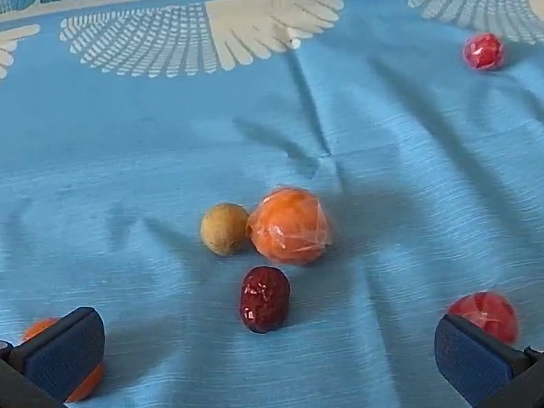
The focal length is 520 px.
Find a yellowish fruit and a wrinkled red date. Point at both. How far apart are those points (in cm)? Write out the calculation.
Yellowish fruit: pixel (223, 232), depth: about 24.7 cm
Wrinkled red date: pixel (265, 291), depth: about 21.9 cm
Gap in the image plane: about 3.1 cm
Depth gap = 24.7 - 21.9 = 2.8 cm
Distance = sqrt(gap in the image plane^2 + depth gap^2) = sqrt(3.1^2 + 2.8^2) = 4.2 cm
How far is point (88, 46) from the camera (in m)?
0.415
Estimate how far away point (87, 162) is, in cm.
31.0
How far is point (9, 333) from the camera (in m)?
0.223
